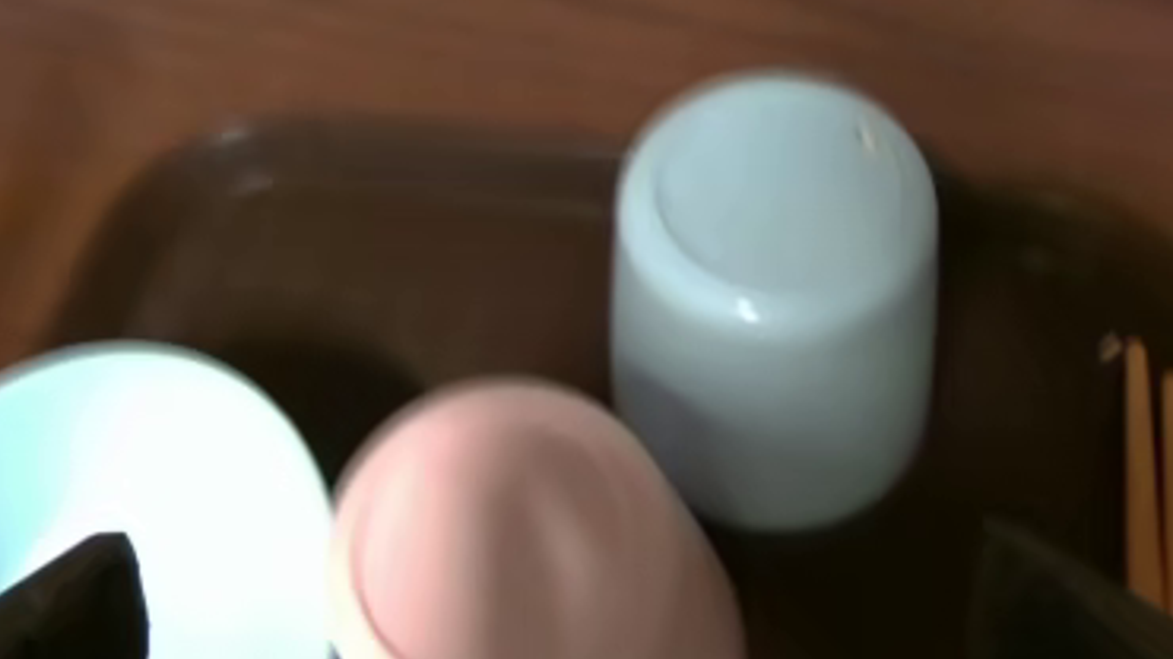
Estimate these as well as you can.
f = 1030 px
- If the light-blue cup at <778, 188> were pushed directly toward the centre of the photo, which way would it move in the image, right or left?
- Left.
- To approach the light-blue cup at <778, 188> from the side facing the pale pink cup at <531, 594>, do I come in from the right or left, in the camera view?
- Left.
